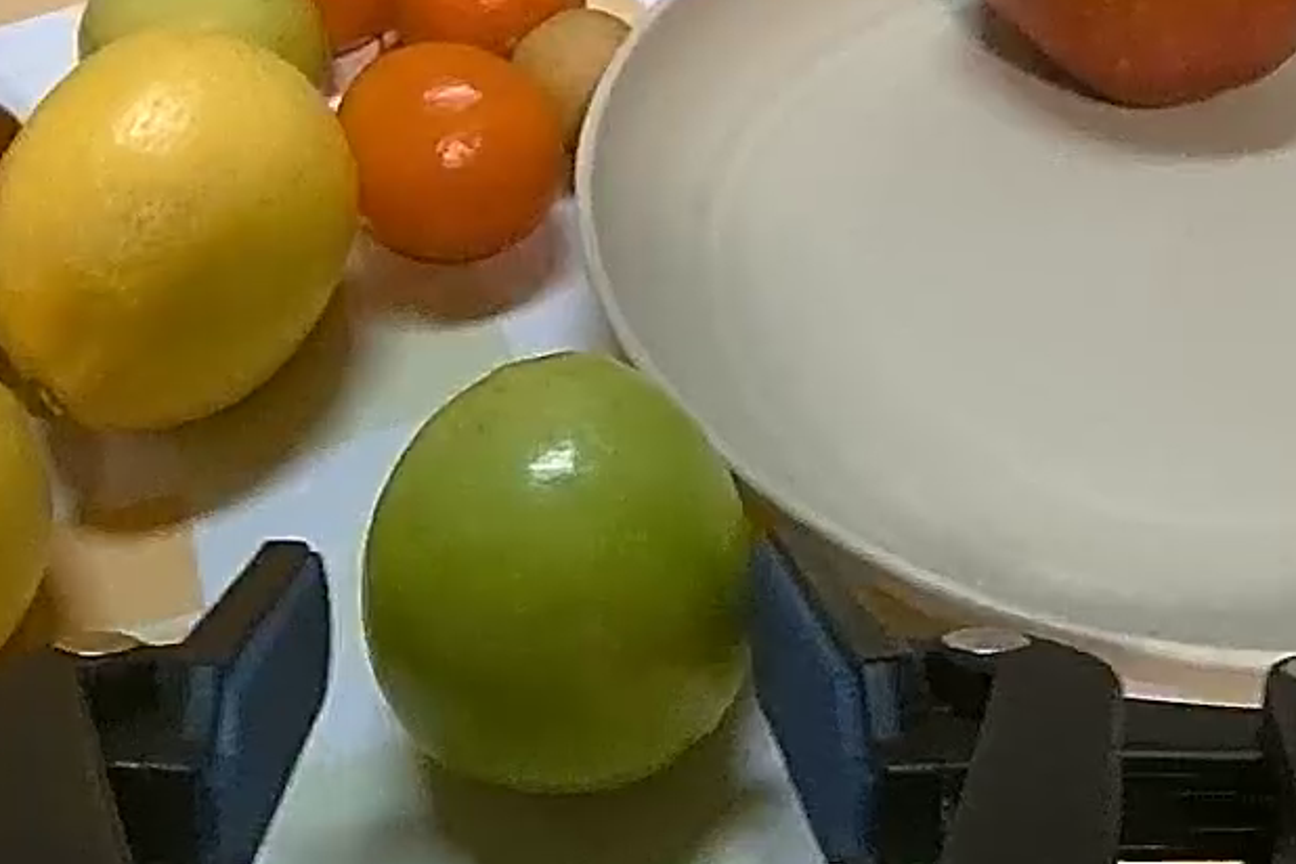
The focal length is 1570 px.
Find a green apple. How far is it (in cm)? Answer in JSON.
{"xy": [558, 571], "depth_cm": 13.7}
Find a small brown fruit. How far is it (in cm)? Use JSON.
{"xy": [573, 63], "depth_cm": 26.6}
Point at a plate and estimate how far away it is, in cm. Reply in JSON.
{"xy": [1198, 420], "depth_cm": 20.5}
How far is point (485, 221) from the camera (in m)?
0.250
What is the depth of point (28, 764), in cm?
8.1
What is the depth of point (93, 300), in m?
0.212
